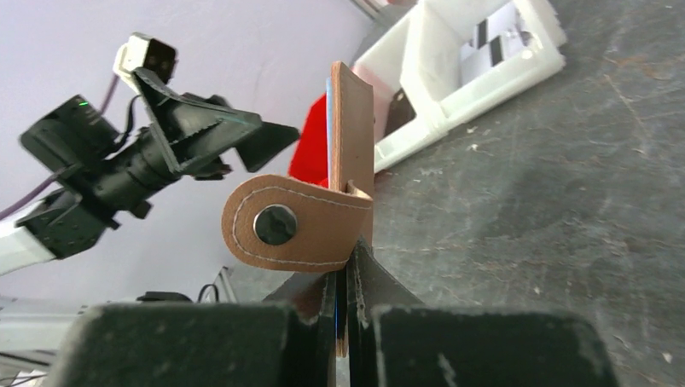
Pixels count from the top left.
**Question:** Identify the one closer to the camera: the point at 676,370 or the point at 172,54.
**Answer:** The point at 676,370, I think.

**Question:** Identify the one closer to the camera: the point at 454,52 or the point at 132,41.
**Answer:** The point at 132,41, I think.

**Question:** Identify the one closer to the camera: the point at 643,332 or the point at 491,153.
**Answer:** The point at 643,332, I think.

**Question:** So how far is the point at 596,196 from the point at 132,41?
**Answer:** Approximately 40.9 cm.

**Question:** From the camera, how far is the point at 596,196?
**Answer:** Somewhere near 23.4 cm.

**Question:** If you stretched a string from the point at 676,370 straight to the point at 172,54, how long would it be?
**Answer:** Around 46.6 cm, point to point.

